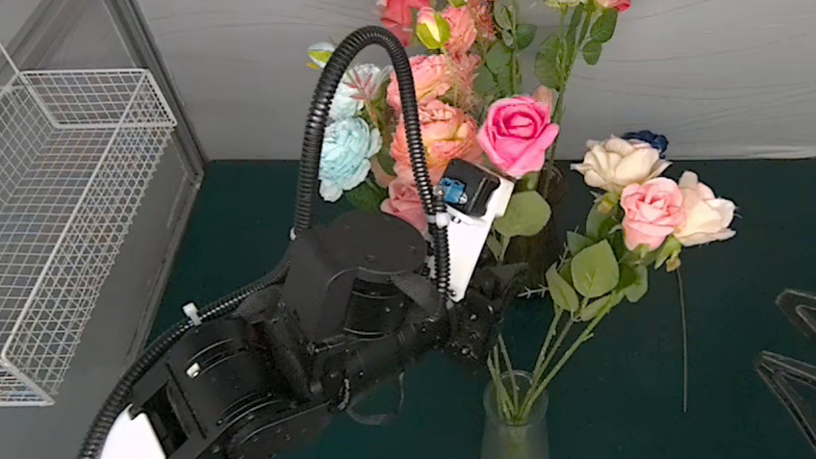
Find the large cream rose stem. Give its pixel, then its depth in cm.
(706, 218), 61.6 cm
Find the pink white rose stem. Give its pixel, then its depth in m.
(651, 207), 0.591 m
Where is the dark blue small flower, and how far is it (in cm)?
(643, 135), 122.9 cm
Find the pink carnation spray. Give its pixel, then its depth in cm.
(469, 20), 80.2 cm
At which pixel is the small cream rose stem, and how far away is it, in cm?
(609, 165), 65.2 cm
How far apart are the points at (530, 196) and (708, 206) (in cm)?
18.8
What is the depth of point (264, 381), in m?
0.403
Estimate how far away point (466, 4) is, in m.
0.790
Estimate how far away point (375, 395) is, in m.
0.439
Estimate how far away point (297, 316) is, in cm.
40.2
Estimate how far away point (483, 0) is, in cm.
79.8
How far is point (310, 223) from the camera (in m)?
0.392
